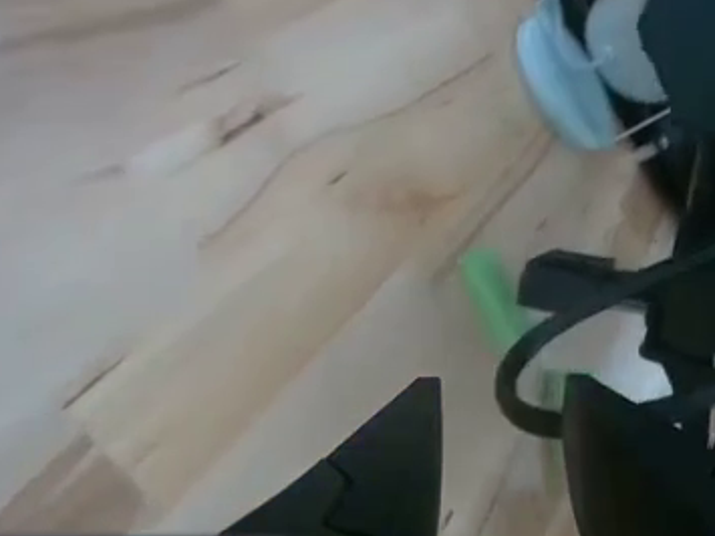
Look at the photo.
Camera distance of the spot at pixel 282,1?
A) 30 cm
B) 43 cm
-> A
Camera distance of the spot at pixel 381,216?
A) 15 cm
B) 28 cm
C) 53 cm
D) 99 cm
-> B
Camera distance of the spot at pixel 11,317?
A) 12 cm
B) 27 cm
C) 18 cm
-> C
Camera distance of the spot at pixel 693,218?
A) 25 cm
B) 12 cm
-> A
Camera distance of the spot at pixel 681,27?
A) 17 cm
B) 26 cm
C) 38 cm
-> A
